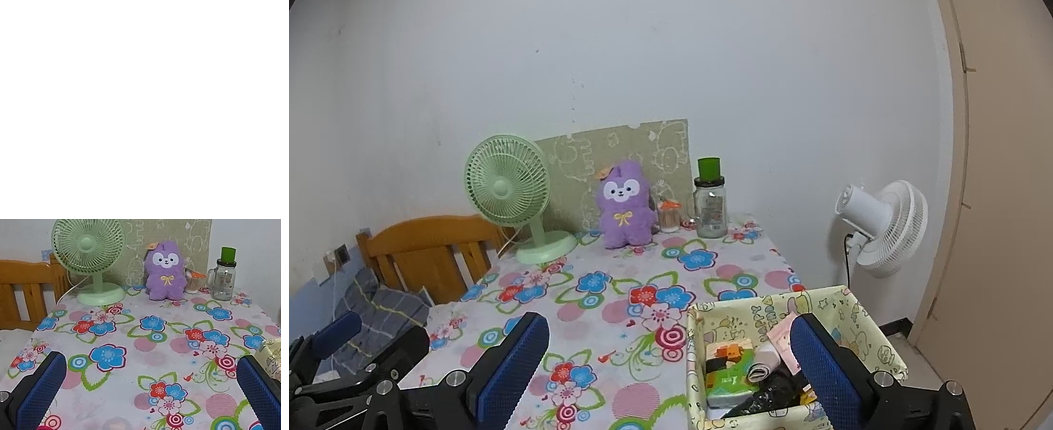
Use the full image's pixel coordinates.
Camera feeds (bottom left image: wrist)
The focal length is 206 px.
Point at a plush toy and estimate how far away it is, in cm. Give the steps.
Location: (166, 271)
Edge pixels: (145, 273), (185, 269)
Size in the image = sqrt((185 - 145)**2 + (273 - 269)**2) = 40 px
Actual size ~ 14.0 cm
Distance from the camera = focal length * actual size / size in the image = 206 * 14.0 / 40 = 72.1 cm
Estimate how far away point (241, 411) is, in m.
0.28
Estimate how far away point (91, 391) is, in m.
0.33
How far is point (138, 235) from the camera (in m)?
0.75
